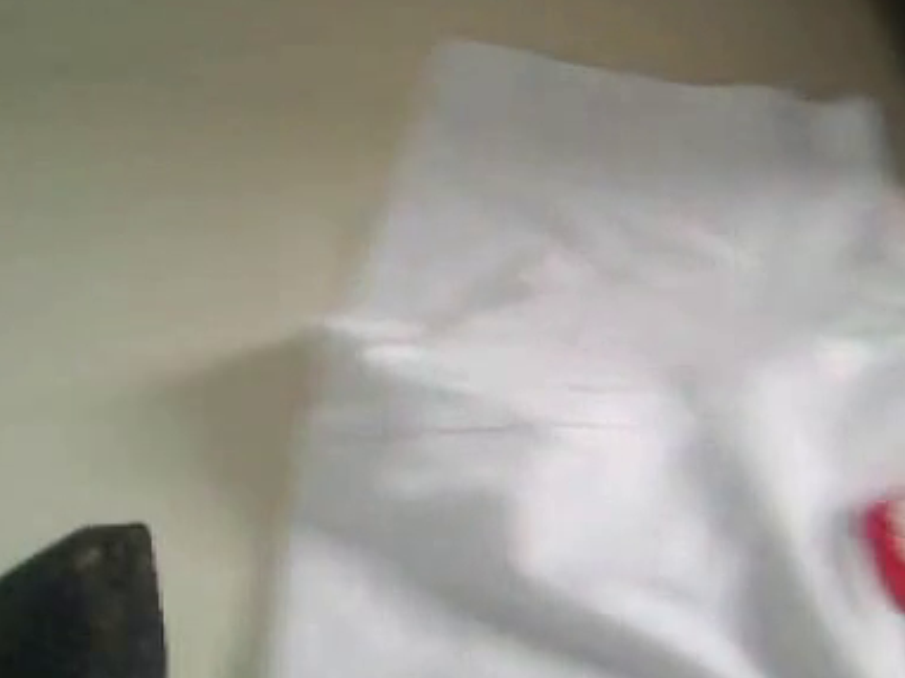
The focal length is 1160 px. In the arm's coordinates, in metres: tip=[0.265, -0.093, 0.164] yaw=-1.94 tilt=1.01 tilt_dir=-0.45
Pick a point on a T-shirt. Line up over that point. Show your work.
T-shirt: at (574, 491)
Where the gripper would land: below the picture
Offset right in the picture ~ 0.011 m
Offset up in the picture ~ 0.110 m
Picture right, in the arm's axes = (cos(yaw), sin(yaw)) = (cos(-1.94), sin(-1.94)) = (-0.361, -0.933)
Picture up, in the arm's axes = (-sin(yaw), cos(yaw)) = (0.933, -0.361)
Move = offset right * picture right + offset up * picture up = 0.011 * (-0.361, -0.933) + 0.110 * (0.933, -0.361) = (0.099, -0.050) m
Target = tip + move = (0.265, -0.093) + (0.099, -0.050) = (0.364, -0.143) m
Length of the move = sqrt(0.099**2 + (-0.050)**2) = 0.111 m
Lined up already (within 0.02 m)? 0.111 >= 0.02, so no
